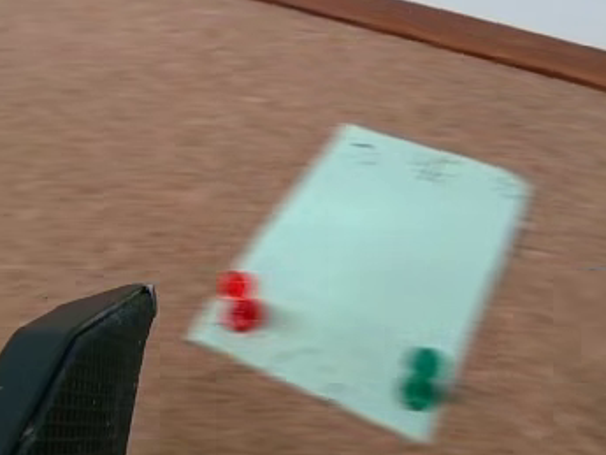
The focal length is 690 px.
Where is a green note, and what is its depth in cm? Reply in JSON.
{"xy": [364, 276], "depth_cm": 14.6}
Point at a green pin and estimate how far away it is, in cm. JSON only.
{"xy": [418, 378], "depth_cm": 13.0}
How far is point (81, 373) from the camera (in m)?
0.075
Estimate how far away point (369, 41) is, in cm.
20.6
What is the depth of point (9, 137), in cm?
17.4
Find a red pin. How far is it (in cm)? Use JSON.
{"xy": [238, 303], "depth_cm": 13.4}
